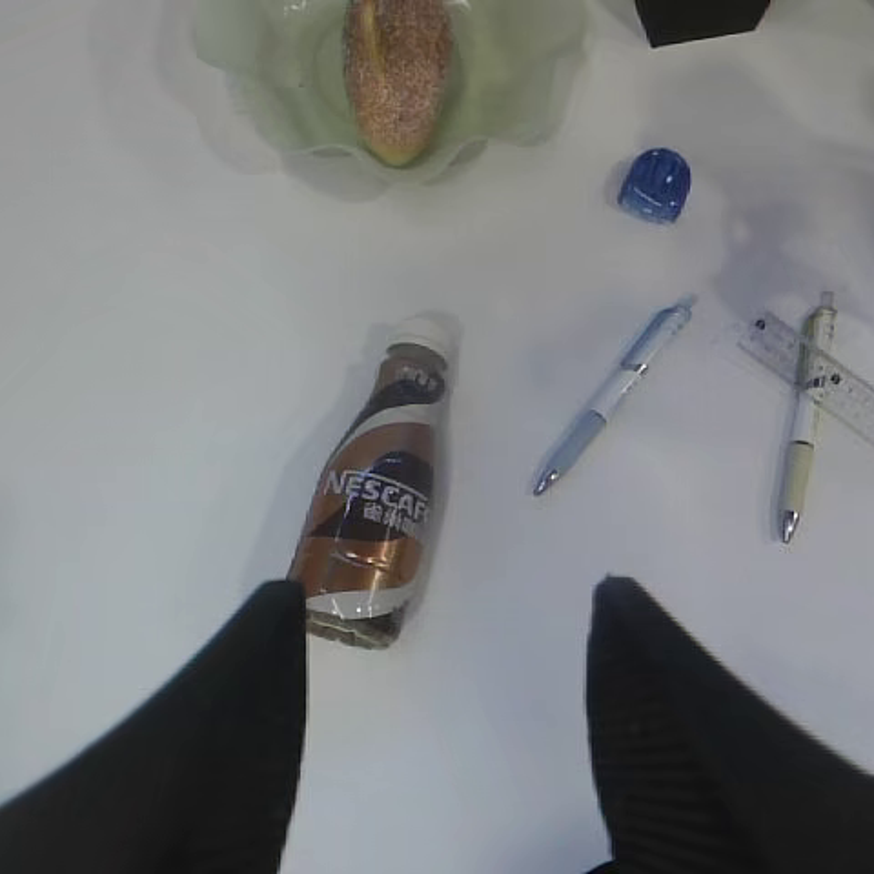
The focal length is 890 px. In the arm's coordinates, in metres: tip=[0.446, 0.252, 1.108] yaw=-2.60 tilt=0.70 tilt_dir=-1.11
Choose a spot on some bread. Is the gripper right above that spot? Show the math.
Bread: pixel (399, 40)
Going straight down, the gripper lands at: (390, 693)
Error right in the picture ≈ -0.004 m
Error up in the picture ≈ 0.331 m
Picture right, in the arm's axes = (cos(yaw), sin(yaw)) = (cos(-2.60), sin(-2.60)) = (-0.857, -0.516)
Picture up, in the arm's axes = (-sin(yaw), cos(yaw)) = (0.516, -0.857)
Move = error right · picture right + error up · picture up = -0.004 · (-0.857, -0.516) + 0.331 · (0.516, -0.857) = (0.174, -0.282) m
Goal = tip + move = (0.446, 0.252) + (0.174, -0.282) = (0.620, -0.030) m
Distance to move = √(0.174² + (-0.282)²) = 0.331 m
Lined up (within 0.02 m)? 0.331 ≥ 0.02, so no
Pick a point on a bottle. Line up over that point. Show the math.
Bottle: pixel (366, 538)
Going straight down, the gripper lands at: (390, 693)
Error right in the picture ≈ -0.014 m
Error up in the picture ≈ 0.064 m
Picture right, in the arm's axes = (cos(yaw), sin(yaw)) = (cos(-2.60), sin(-2.60)) = (-0.857, -0.516)
Picture up, in the arm's axes = (-sin(yaw), cos(yaw)) = (0.516, -0.857)
Move = error right · picture right + error up · picture up = -0.014 · (-0.857, -0.516) + 0.064 · (0.516, -0.857) = (0.045, -0.048) m
Goal = tip + move = (0.446, 0.252) + (0.045, -0.048) = (0.491, 0.204) m
Distance to move = √(0.045² + (-0.048)²) = 0.066 m
Lined up already (within 0.02 m)? 0.066 ≥ 0.02, so no
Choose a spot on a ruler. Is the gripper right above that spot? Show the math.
Ruler: pixel (840, 392)
Going straight down, the gripper lands at: (390, 693)
Error right in the picture ≈ 0.242 m
Error up in the picture ≈ 0.159 m
Picture right, in the arm's axes = (cos(yaw), sin(yaw)) = (cos(-2.60), sin(-2.60)) = (-0.857, -0.516)
Picture up, in the arm's axes = (-sin(yaw), cos(yaw)) = (0.516, -0.857)
Move = error right · picture right + error up · picture up = 0.242 · (-0.857, -0.516) + 0.159 · (0.516, -0.857) = (-0.125, -0.261) m
Goal = tip + move = (0.446, 0.252) + (-0.125, -0.261) = (0.321, -0.009) m
Distance to move = √((-0.125)² + (-0.261)²) = 0.289 m
Lined up (within 0.02 m)? 0.289 ≥ 0.02, so no
